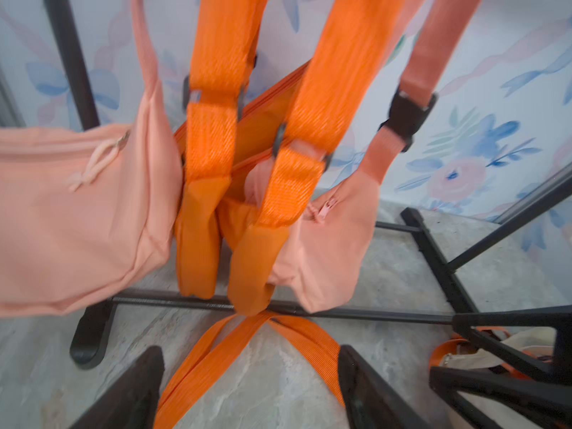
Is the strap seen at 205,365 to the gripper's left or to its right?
Left
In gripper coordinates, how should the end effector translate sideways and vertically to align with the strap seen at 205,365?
Left 5.2 cm and down 17.2 cm
